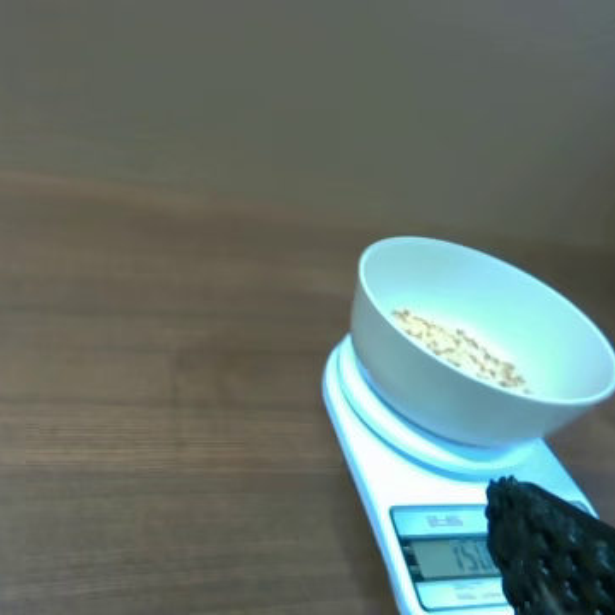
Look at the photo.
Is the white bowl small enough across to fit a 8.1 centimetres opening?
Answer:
No
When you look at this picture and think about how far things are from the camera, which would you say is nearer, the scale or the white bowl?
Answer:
The scale
